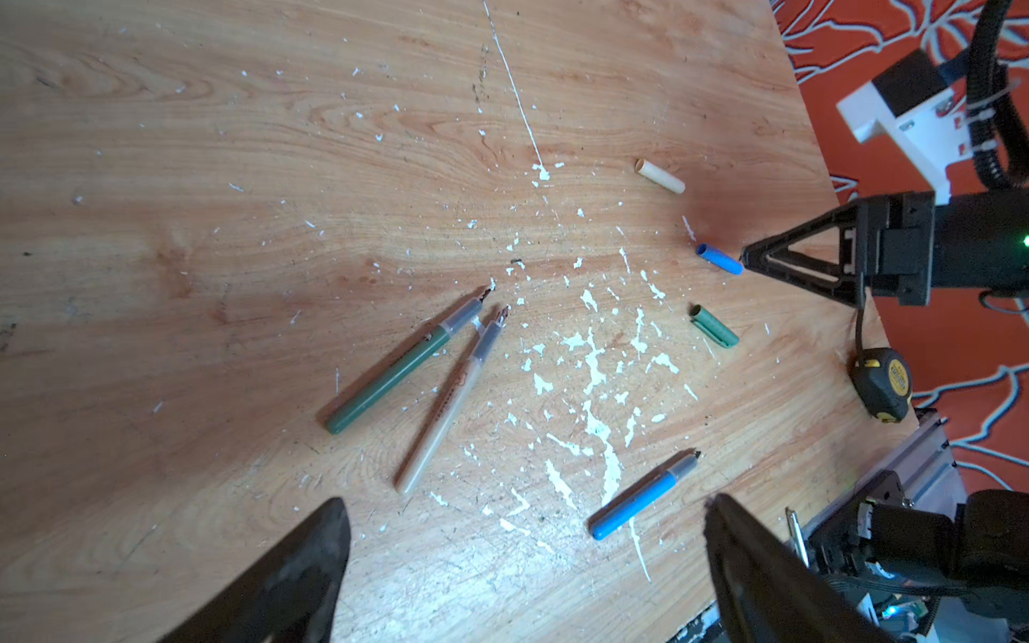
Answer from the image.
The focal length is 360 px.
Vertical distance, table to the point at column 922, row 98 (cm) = 17.6
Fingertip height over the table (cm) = 13.8
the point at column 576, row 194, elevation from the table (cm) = 0.0
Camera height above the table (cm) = 23.1
